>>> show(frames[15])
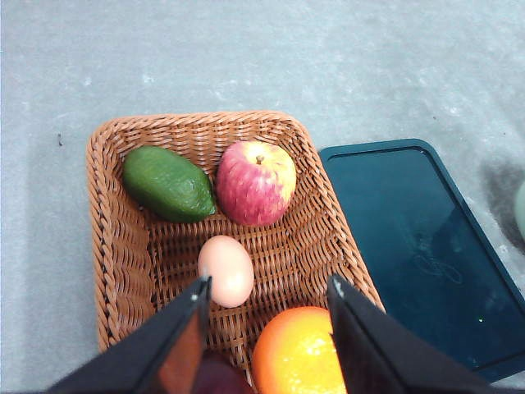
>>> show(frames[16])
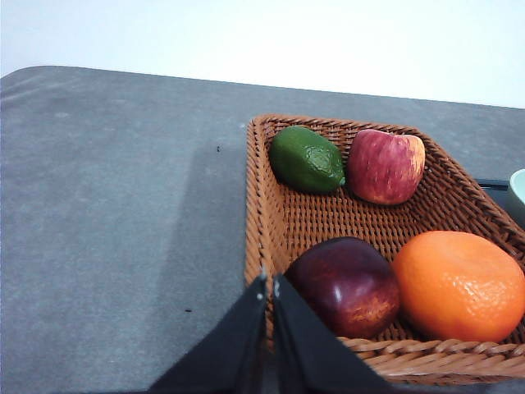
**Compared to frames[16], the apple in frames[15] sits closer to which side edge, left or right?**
left

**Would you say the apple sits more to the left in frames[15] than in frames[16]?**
yes

